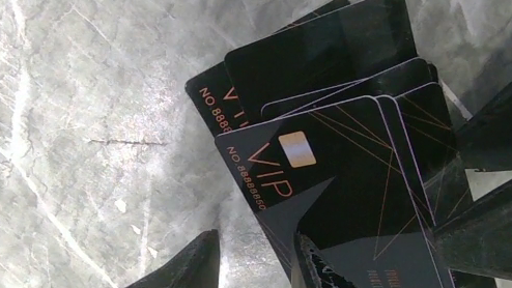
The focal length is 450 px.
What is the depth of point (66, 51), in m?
0.128
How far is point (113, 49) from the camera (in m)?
0.129
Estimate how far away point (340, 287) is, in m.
0.096
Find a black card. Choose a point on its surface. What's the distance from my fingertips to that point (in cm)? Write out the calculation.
Where the fingertips would meet: pixel (255, 241), depth ~ 14.9 cm
Black card: pixel (346, 46), depth ~ 12.9 cm
Ahead = object depth - fingertip depth = 12.9 - 14.9 = -2.0 cm
Right of the fingertips ~ 2.7 cm
Down from the fingertips ~ -5.9 cm
Distance = sqrt(ahead**2 + right**2 + down**2) = sqrt((-2.0)**2 + 2.7**2 + (-5.9)**2) = 6.8 cm
